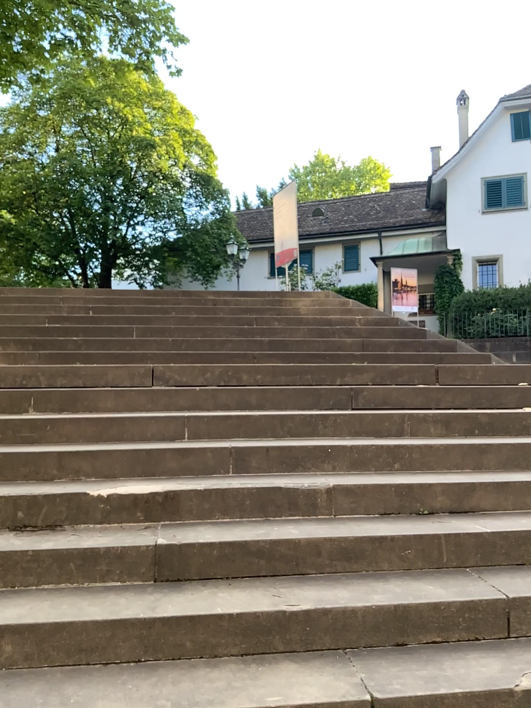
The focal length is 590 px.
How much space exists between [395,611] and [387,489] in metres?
0.84

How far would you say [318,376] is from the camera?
3926mm

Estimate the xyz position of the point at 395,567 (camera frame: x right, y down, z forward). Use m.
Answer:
(0.52, 0.87, 2.35)

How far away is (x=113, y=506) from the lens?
8.66 ft

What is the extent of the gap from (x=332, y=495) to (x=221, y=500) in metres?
0.52

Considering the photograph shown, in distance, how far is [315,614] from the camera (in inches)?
78.7

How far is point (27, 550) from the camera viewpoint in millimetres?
2311

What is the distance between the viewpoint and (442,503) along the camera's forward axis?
2715mm

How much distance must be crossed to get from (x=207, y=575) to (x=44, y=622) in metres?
0.61

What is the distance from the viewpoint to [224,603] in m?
2.00

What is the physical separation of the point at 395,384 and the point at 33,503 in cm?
229

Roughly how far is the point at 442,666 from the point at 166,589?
3.16 feet

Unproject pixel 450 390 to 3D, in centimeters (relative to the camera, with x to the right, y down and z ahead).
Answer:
(119, 28, 380)

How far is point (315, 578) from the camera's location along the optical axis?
2.27 meters

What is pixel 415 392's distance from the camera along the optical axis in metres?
3.75

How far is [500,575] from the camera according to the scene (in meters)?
2.28

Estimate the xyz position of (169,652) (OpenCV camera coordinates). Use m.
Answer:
(-0.31, 1.01, 1.95)
